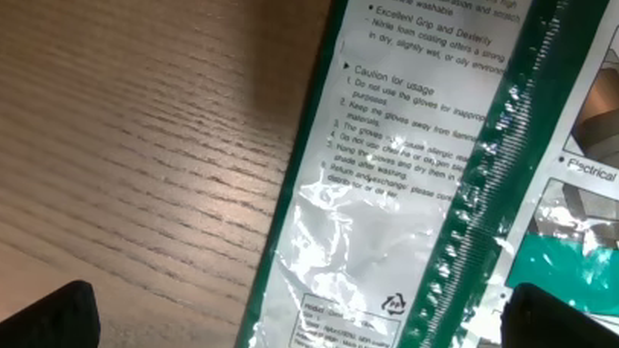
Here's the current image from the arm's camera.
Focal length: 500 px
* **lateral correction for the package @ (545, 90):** Right by 7 cm
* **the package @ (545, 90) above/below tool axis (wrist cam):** Up by 2 cm
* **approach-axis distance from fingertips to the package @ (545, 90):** 6 cm
